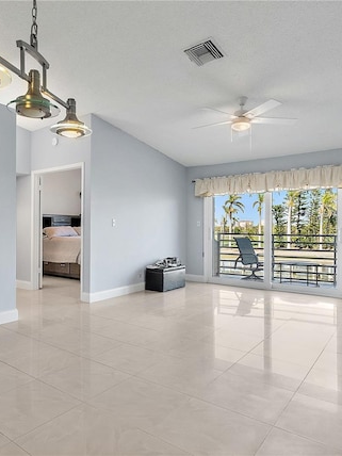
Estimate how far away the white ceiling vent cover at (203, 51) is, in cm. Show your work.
Edges: (189, 59), (218, 47)
Physical size ≈ 29.5 cm
Apparent size = √((218 - 189)² + (59 - 47)²) = 31 px
Focal length ≈ 330 px
Distance = focal length × physical size / apparent size = 330 × 29.5 / 31 = 314.0 cm
